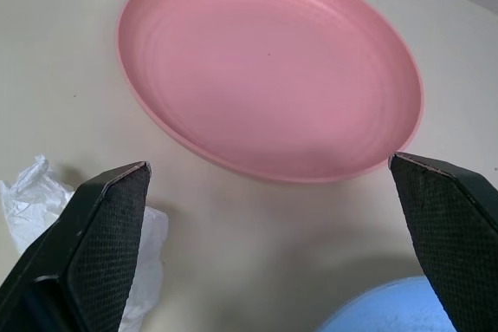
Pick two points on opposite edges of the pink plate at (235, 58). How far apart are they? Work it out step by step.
Physical span: about 19.2 cm
Endpoints: (121, 15), (417, 126)
Span in pixels = sqrt((417 - 121)^2 + (126 - 15)^2) = 316 px
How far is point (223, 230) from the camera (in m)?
0.167
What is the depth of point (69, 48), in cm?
21.2
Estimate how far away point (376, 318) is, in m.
0.138
